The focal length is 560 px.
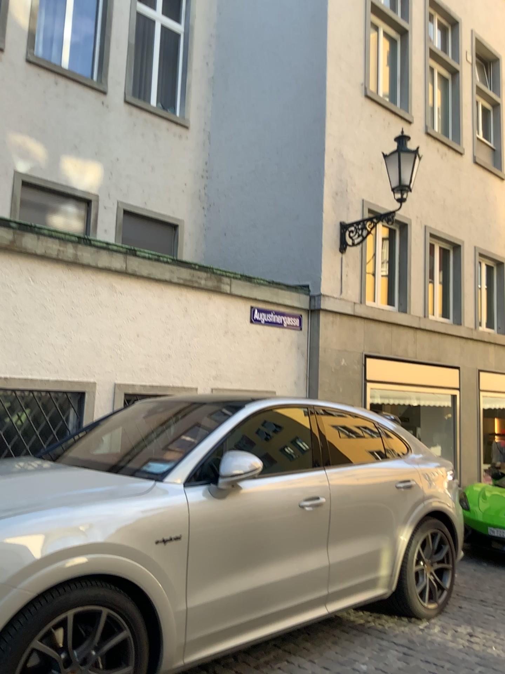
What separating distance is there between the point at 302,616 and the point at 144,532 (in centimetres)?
128

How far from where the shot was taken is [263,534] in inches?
124

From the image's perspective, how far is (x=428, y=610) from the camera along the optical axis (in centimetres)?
419

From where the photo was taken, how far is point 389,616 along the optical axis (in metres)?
4.17

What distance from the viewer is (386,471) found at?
13.3 feet

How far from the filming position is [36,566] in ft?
7.46

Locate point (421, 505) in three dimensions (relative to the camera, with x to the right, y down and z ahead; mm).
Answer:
(1290, 1338, 4262)

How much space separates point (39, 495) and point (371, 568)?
2.31 metres

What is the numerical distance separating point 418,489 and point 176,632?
2245 millimetres

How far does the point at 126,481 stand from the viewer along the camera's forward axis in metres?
2.91

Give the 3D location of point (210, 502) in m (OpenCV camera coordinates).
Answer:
(-0.22, 0.91, 2.93)

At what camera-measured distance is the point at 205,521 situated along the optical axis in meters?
2.88

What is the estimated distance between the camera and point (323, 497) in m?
3.53

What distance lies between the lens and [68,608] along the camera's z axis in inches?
91.7

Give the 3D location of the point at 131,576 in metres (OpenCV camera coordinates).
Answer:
(-0.54, 1.11, 2.53)
